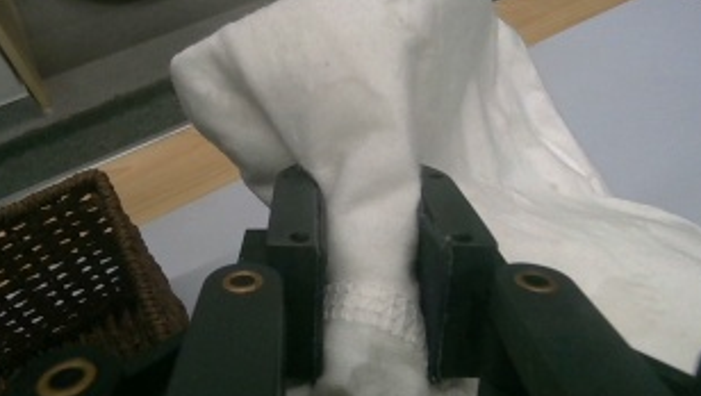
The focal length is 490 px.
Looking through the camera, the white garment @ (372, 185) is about 95 mm away.
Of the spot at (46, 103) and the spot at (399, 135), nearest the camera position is the spot at (399, 135).
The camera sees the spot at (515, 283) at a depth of 73 mm.
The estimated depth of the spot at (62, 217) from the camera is 241 mm.
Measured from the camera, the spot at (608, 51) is 479 mm away.
